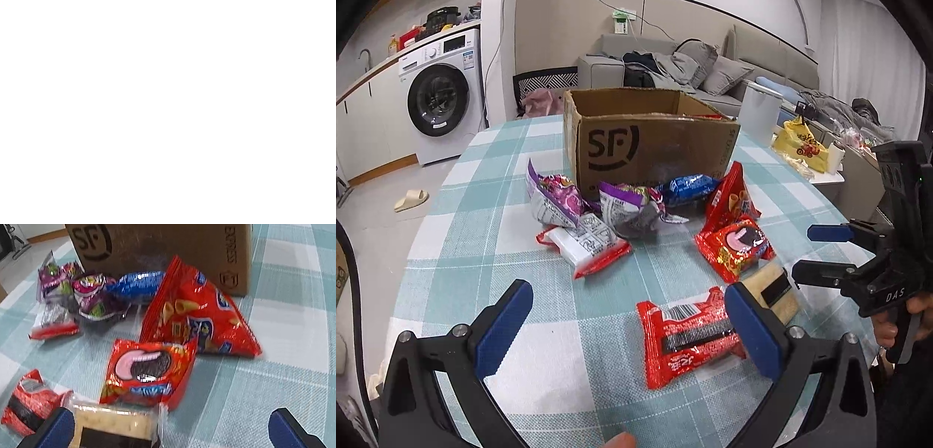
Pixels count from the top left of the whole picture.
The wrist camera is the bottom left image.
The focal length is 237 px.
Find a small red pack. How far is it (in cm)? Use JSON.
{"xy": [30, 406], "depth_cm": 18.8}
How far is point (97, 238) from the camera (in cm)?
27.1
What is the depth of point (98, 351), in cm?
26.5
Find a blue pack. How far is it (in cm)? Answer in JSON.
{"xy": [140, 283], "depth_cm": 24.2}
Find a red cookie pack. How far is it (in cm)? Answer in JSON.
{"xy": [149, 373], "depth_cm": 18.8}
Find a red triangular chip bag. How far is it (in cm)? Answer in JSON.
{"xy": [199, 317], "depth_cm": 20.1}
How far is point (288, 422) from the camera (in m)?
0.092
